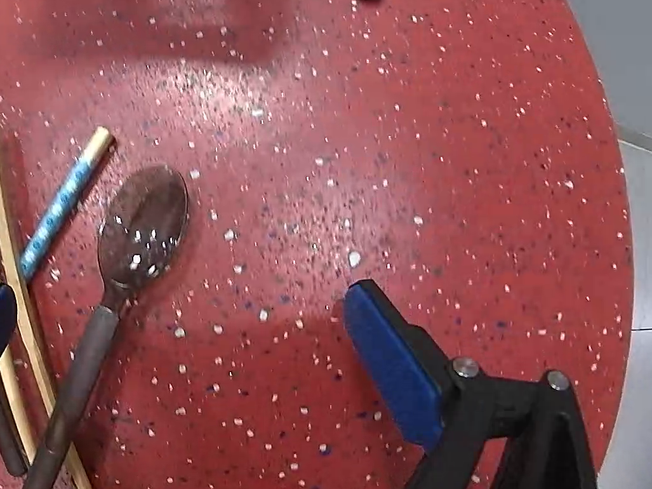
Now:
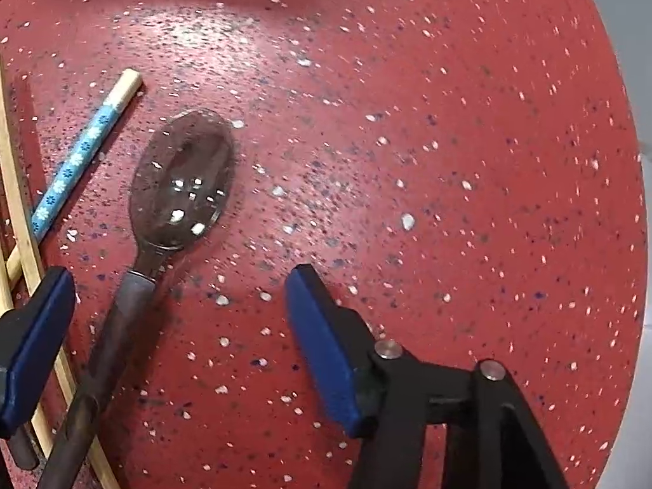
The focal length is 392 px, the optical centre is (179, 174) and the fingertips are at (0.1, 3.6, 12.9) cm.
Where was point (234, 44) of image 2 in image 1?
[194, 99]
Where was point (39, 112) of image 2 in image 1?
[28, 166]
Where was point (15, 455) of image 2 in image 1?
[8, 462]
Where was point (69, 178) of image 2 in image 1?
[51, 226]
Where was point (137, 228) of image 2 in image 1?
[104, 269]
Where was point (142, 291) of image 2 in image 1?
[108, 323]
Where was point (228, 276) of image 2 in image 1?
[185, 311]
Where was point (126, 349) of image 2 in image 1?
[95, 373]
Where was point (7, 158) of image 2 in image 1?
out of view
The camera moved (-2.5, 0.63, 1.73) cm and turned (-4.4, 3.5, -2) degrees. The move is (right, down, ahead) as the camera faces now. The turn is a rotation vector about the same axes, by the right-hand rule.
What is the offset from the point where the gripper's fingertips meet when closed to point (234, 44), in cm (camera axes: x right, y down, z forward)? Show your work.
In image 1: (194, 99)
Lens distortion: small
With the camera's turn undone = (194, 99) rotated by (4.4, -3.5, 2) degrees = (173, 67)
Parallax in x = 173 - 234 = -61 px
Pixels from centre = 173 - 179 = -6 px
Depth = (focal length * move right - pixels from centre * move ahead) / parallax = (392 * (-2.5) - (-6) * 1.73) / (-61) = (-980 - (-10.38)) / (-61) = -969.62 / (-61) = 15.9 cm
Right of the camera: about 2.4 cm
Down from the camera: about -5.5 cm
From the fingertips = (right, down, depth) - fingertips = (2.4, -5.5, 15.9) - (0.1, 3.6, 12.9) = (2.3, -9.1, 3.0) cm
Between the fingers? no
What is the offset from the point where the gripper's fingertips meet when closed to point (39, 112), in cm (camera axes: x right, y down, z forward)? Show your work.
In image 1: (28, 166)
Lens distortion: small
With the camera's turn undone = (28, 166) rotated by (4.4, -3.5, 2) degrees = (0, 129)
Parallax in x = 0 - 39 = -39 px
Pixels from centre = 0 - 179 = -179 px
Depth = (focal length * move right - pixels from centre * move ahead) / parallax = (392 * (-2.5) - (-179) * 1.73) / (-39) = (-980 - (-309.67)) / (-39) = -670.33 / (-39) = 17.2 cm
Right of the camera: about -6.5 cm
Down from the camera: about -2.9 cm
From the fingertips = (right, down, depth) - fingertips = (-6.5, -2.9, 17.2) - (0.1, 3.6, 12.9) = (-6.6, -6.5, 4.3) cm
Between the fingers? no
